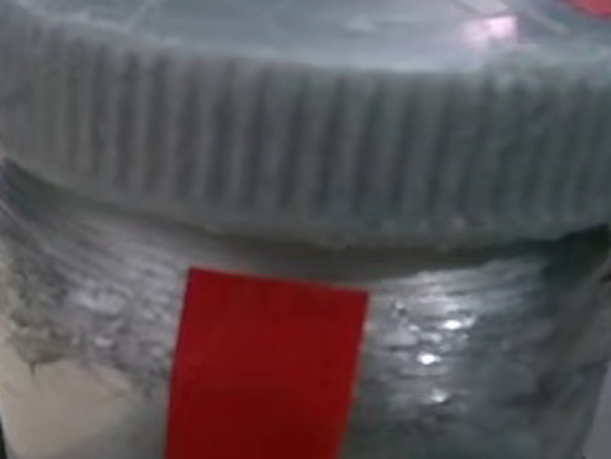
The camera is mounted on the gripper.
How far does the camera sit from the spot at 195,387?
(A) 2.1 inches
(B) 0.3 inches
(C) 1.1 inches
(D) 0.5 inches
A
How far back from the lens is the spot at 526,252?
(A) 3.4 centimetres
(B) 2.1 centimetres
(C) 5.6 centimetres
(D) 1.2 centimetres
C
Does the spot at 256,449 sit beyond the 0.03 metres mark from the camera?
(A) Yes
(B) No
A
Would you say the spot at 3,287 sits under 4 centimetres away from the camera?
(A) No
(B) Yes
A
